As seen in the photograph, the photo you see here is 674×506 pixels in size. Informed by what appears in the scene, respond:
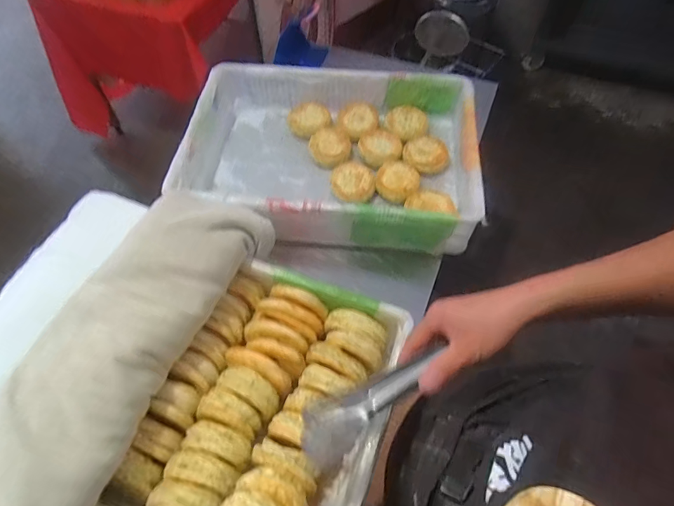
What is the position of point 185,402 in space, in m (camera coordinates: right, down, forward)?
(-0.226, 0.222, 0.629)

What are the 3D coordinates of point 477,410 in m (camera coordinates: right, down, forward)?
(0.156, 0.175, 0.470)

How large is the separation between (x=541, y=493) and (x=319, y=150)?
80.8cm

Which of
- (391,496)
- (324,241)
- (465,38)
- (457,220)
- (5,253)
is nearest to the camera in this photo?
(391,496)

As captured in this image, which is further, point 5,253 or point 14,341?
point 5,253

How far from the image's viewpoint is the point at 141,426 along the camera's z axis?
0.599 metres

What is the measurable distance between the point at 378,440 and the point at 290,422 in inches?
5.04

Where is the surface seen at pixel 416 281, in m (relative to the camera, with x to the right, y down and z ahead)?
(0.165, 0.059, 0.881)

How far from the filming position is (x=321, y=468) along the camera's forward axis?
0.582m

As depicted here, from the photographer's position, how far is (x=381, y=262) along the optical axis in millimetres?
873

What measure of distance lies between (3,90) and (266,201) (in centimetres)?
221.8

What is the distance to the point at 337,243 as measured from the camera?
858mm

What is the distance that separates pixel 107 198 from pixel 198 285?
10.05 inches

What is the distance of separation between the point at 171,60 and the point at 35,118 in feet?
3.794

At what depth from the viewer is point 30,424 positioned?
1.614 feet

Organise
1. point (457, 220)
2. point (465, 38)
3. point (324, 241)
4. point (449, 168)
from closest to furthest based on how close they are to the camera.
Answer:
1. point (457, 220)
2. point (324, 241)
3. point (449, 168)
4. point (465, 38)

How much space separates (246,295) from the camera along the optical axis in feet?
2.375

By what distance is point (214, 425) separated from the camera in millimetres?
601

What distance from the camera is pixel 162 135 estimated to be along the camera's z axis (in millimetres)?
2254

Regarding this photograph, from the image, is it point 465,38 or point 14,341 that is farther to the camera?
point 465,38

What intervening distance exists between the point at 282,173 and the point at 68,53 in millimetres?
1451

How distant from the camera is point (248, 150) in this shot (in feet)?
3.300
